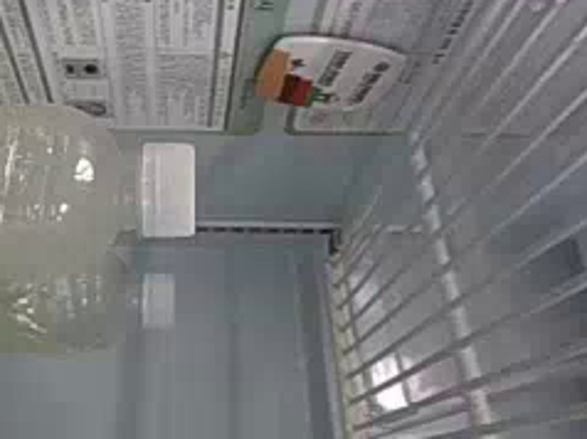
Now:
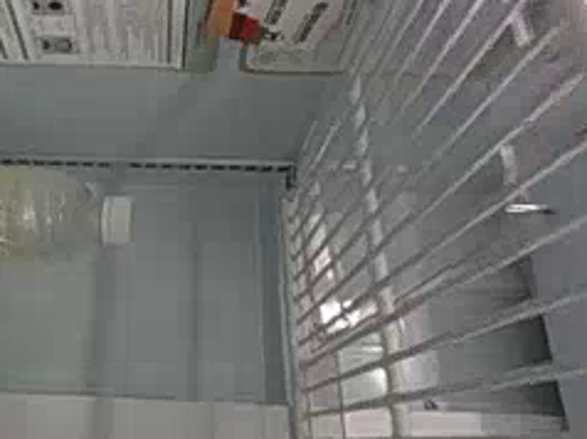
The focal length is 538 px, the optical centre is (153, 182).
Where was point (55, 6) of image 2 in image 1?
[90, 69]
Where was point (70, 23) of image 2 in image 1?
[105, 86]
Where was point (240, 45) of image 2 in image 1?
[289, 107]
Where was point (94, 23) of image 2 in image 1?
[132, 86]
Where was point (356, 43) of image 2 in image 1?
[419, 104]
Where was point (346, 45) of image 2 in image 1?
[405, 105]
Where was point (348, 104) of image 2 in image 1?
[411, 170]
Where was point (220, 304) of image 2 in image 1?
[263, 380]
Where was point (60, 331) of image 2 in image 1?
[88, 412]
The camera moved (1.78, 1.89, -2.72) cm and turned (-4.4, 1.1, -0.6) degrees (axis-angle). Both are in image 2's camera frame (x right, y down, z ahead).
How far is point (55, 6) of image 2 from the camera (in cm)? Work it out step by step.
In image 1: (90, 69)
Lens distortion: small
With the camera's turn undone = (90, 69) rotated by (4.4, -1.1, 0.6) degrees = (80, 24)
Disparity in x = 80 - 55 = 25 px
Pixels from centre = 80 - 153 = -73 px
Depth = (focal length * move right - pixels from centre * move ahead) / disparity = (538 * 1.78 - (-73) * (-2.72)) / 25 = (957.64 - 198.56) / 25 = 759.08 / 25 = 30.4 cm
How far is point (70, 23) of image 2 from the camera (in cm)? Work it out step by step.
In image 1: (105, 86)
Lens distortion: small
With the camera's turn undone = (105, 86) rotated by (4.4, -1.1, 0.6) degrees = (95, 42)
Disparity in x = 95 - 70 = 25 px
Pixels from centre = 95 - 153 = -58 px
Depth = (focal length * move right - pixels from centre * move ahead) / disparity = (538 * 1.78 - (-58) * (-2.72)) / 25 = (957.64 - 157.76) / 25 = 799.88 / 25 = 32.0 cm
